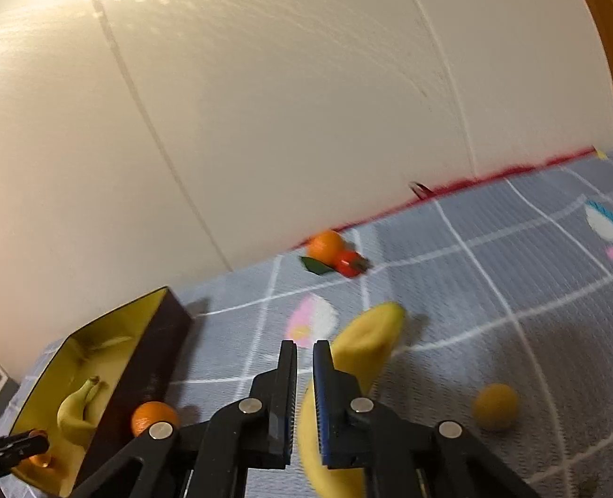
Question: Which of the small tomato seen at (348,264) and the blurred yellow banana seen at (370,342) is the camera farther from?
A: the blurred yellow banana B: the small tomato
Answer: B

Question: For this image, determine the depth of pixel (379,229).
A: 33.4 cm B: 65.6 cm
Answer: A

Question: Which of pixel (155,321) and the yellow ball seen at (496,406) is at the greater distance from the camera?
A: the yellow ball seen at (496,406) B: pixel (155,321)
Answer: B

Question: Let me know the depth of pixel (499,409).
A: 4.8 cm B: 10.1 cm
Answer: B

